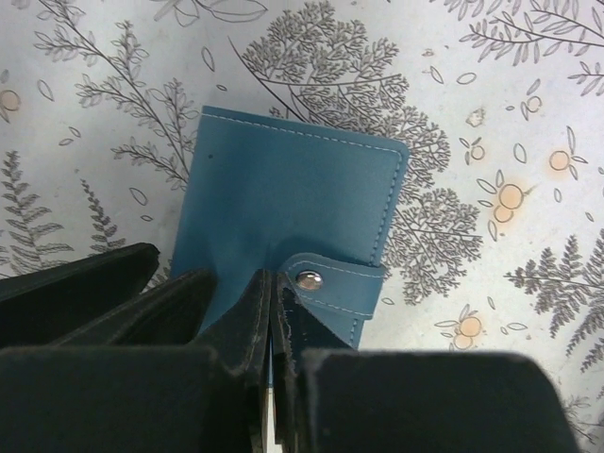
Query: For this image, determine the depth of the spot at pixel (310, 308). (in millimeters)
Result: 154 mm
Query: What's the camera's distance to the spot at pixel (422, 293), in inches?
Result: 7.2 in
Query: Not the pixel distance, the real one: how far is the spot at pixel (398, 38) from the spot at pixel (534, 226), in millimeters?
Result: 98 mm
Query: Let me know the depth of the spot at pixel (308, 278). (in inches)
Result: 5.9 in
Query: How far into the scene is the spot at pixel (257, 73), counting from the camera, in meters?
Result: 0.154 m
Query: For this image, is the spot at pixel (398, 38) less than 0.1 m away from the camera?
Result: No
